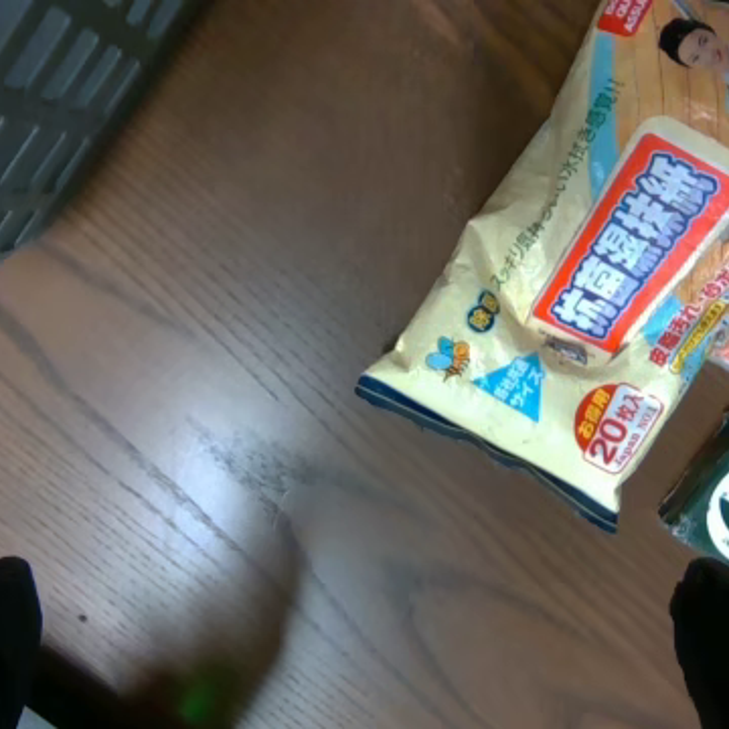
Sideways and up-down adjustment to point the claw at the snack bag at [638, 244]? I need it in cm. Answer in a sentence. To aim the arm at the snack bag at [638, 244], jog it 11.5 cm to the right and 0.1 cm up.
Along the approach direction, how far must the gripper still advance to reach the snack bag at [638, 244]? I need it in cm. Answer in a sentence. Depth-wise, along the approach, the snack bag at [638, 244] lies in front of the fingers by 18.4 cm.
